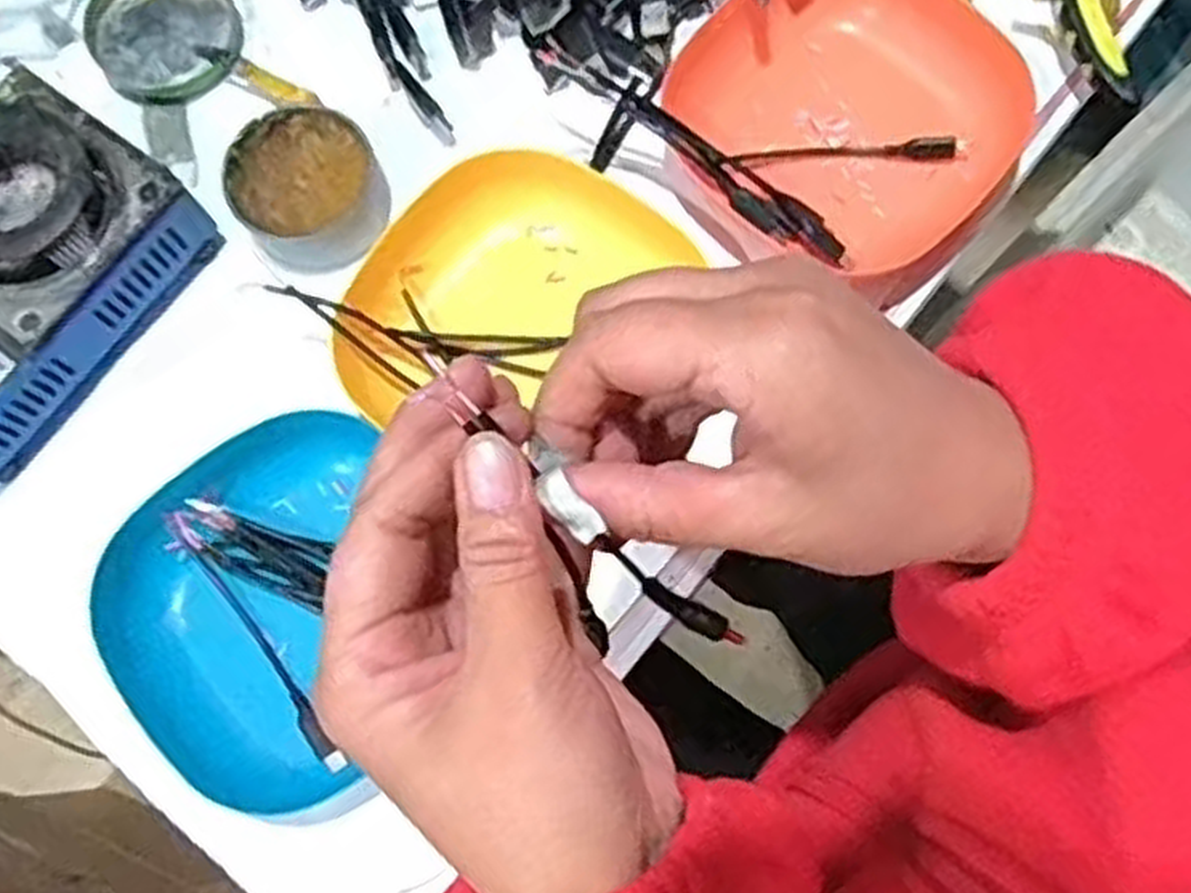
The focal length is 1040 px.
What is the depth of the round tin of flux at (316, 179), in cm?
45.4
